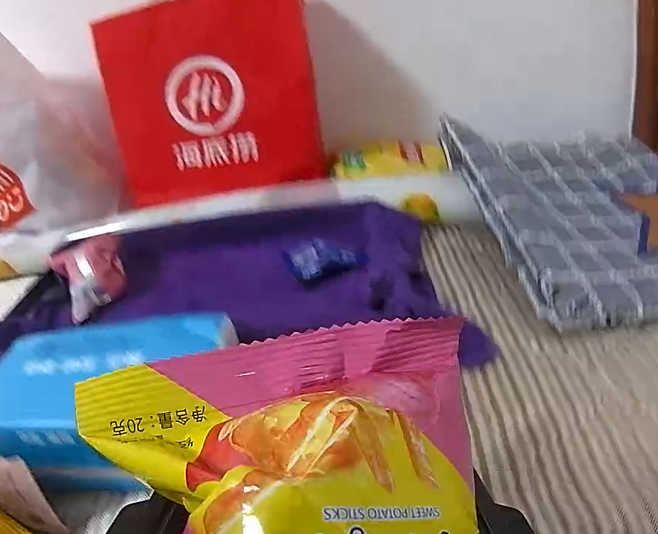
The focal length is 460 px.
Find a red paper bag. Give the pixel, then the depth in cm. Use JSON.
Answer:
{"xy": [209, 93], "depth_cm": 45.0}

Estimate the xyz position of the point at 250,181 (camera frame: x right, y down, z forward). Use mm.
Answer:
(-85, -96, 496)

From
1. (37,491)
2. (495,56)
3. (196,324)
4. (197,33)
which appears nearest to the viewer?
(37,491)

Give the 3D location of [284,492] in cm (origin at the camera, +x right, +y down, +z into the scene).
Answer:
(-0.8, 3.8, 7.1)

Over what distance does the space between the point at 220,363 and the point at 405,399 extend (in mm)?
41

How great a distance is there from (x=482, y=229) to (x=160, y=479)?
1.385ft

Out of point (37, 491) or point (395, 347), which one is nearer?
point (395, 347)

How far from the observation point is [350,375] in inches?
3.89

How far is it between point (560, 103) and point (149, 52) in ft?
1.685

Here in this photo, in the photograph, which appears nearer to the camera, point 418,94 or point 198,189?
point 198,189

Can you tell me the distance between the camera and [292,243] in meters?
0.429

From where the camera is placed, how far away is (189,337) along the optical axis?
8.93 inches

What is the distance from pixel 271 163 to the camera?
485mm

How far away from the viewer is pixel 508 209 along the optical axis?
35.6 centimetres

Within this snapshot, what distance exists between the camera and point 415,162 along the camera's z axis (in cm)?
52.4

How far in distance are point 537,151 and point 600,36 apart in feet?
0.762

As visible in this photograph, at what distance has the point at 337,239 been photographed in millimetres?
422

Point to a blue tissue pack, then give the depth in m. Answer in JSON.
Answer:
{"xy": [43, 395], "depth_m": 0.195}

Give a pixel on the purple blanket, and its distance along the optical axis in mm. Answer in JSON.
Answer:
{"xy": [239, 271], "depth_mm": 401}

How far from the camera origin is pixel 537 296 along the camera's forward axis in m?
0.316
